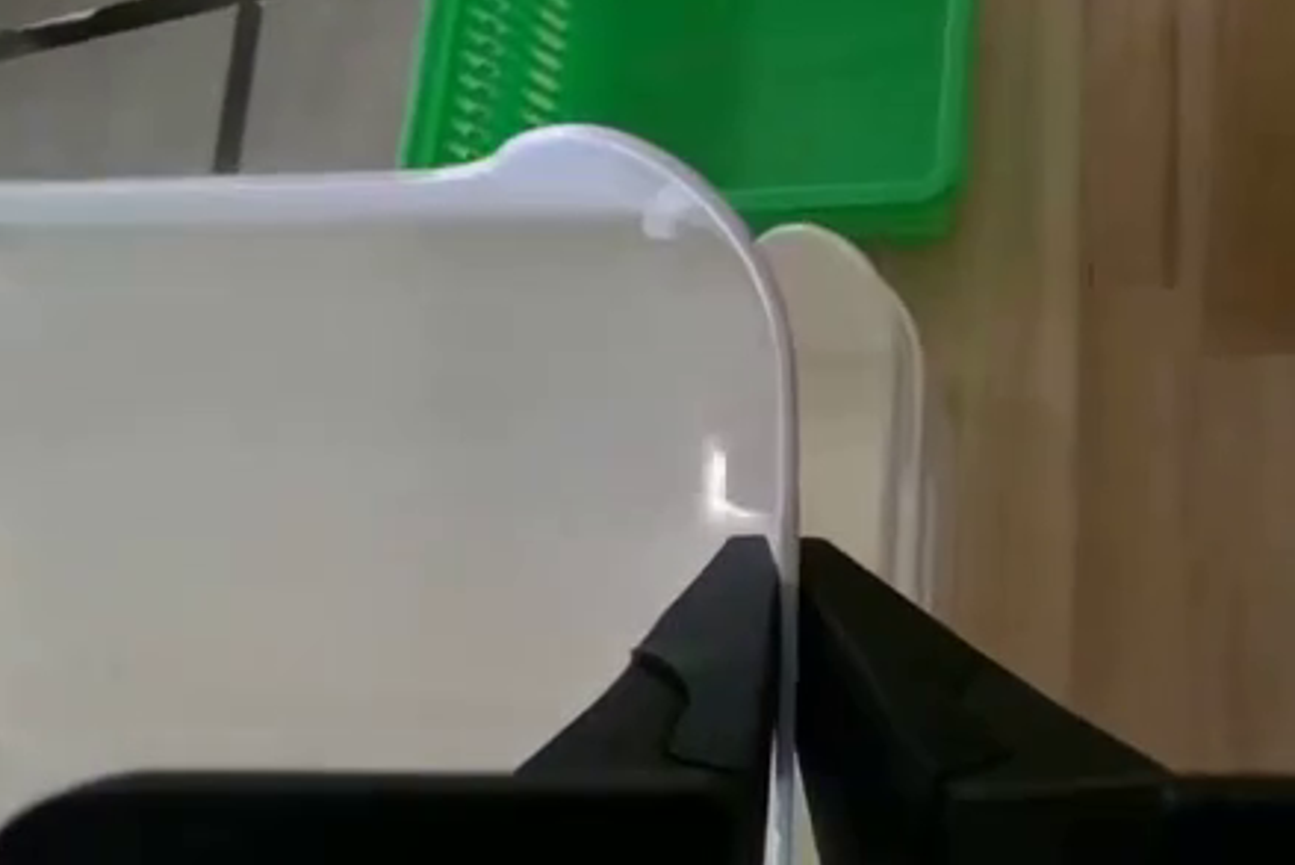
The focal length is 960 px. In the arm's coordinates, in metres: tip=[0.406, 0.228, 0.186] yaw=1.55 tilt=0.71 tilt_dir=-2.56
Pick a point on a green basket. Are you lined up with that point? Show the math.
Green basket: pixel (733, 16)
Spot straight below the gripper: (1040, 613)
Gap right in the picture ≈ -0.087 m
Gap up in the picture ≈ 0.212 m
Picture right, in the arm's axes = (cos(yaw), sin(yaw)) = (cos(1.55), sin(1.55)) = (0.021, 1.000)
Picture up, in the arm's axes = (-sin(yaw), cos(yaw)) = (-1.000, 0.021)
Move = gap right * picture right + gap up * picture up = -0.087 * (0.021, 1.000) + 0.212 * (-1.000, 0.021) = (-0.214, -0.083) m
Goal = tip + move = (0.406, 0.228) + (-0.214, -0.083) = (0.192, 0.145) m
Length of the move = sqrt((-0.214)^2 + (-0.083)^2) = 0.230 m
Lined up (within 0.02 m)? 0.230 >= 0.02, so no
